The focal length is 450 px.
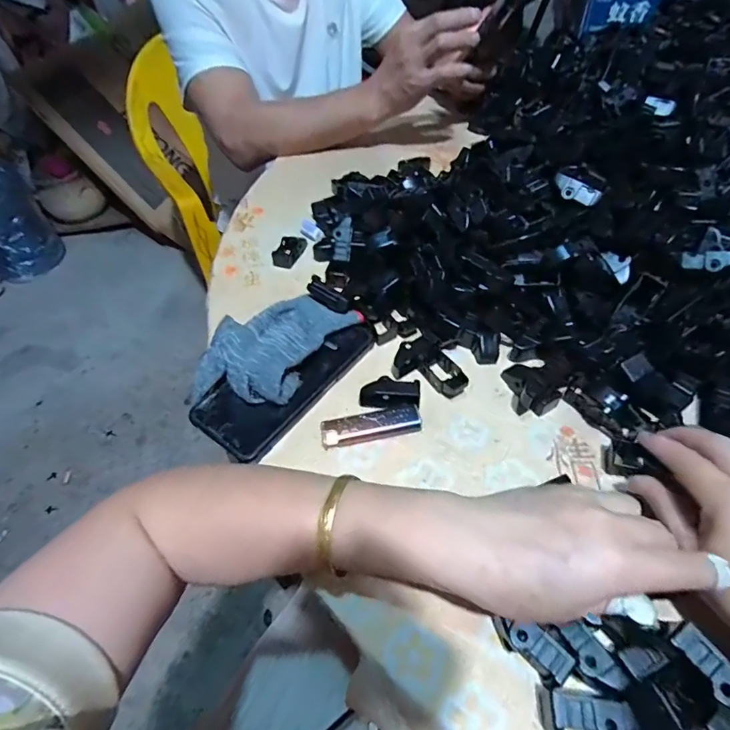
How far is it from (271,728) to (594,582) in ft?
1.281

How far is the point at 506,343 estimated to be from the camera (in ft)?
1.355

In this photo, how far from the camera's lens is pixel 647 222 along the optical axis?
1.285ft

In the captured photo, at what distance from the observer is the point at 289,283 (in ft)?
1.623

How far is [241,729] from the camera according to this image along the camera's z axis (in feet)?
1.424

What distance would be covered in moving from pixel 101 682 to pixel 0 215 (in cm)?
223.1

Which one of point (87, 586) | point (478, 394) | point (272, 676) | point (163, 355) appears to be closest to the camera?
point (87, 586)

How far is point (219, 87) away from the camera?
695 mm

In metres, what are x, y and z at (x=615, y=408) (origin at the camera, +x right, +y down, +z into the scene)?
(0.189, 0.032, 0.340)

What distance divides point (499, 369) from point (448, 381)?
1.91 inches

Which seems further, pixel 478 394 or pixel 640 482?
pixel 478 394

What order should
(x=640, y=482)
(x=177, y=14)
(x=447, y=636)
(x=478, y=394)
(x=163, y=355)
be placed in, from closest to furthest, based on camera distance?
(x=447, y=636) → (x=640, y=482) → (x=478, y=394) → (x=177, y=14) → (x=163, y=355)

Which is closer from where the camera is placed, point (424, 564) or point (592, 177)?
point (424, 564)

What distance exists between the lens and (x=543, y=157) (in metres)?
0.418

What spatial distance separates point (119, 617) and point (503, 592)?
0.640ft

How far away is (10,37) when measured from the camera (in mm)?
1964

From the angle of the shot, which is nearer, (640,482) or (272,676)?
(640,482)

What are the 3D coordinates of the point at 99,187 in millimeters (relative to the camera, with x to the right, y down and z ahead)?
(-1266, -845, 2150)

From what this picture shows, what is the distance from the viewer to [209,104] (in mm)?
710

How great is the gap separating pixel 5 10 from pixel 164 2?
6.470ft

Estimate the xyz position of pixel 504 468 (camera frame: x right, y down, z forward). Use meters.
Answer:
(0.106, 0.079, 0.341)

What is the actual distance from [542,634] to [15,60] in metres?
2.936

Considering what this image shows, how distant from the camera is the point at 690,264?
0.381 metres
